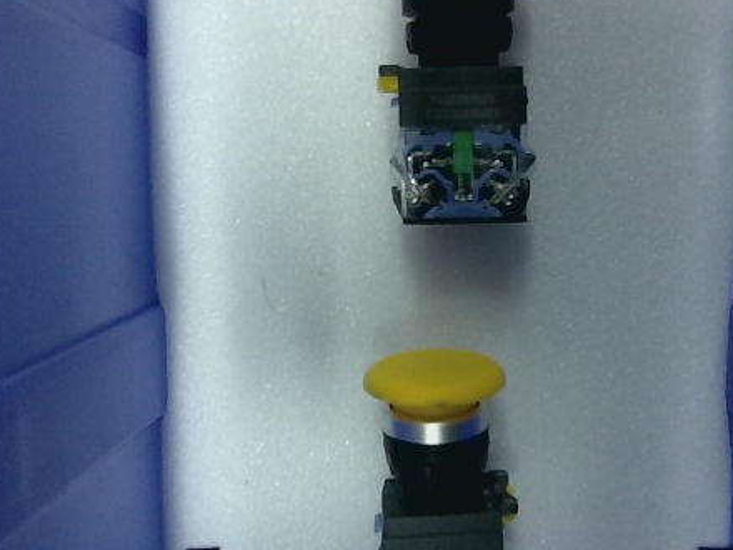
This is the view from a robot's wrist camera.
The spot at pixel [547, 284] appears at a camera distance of 22.6 centimetres.
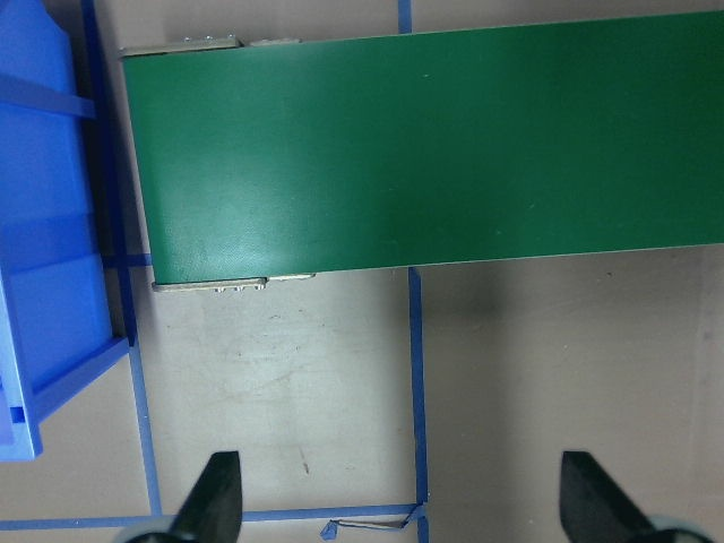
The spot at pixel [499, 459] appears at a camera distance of 46.6 centimetres.
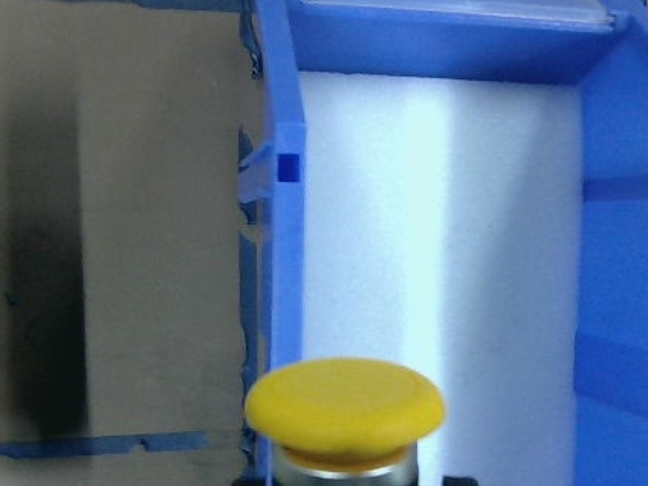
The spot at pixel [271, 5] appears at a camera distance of 31.2 centimetres.
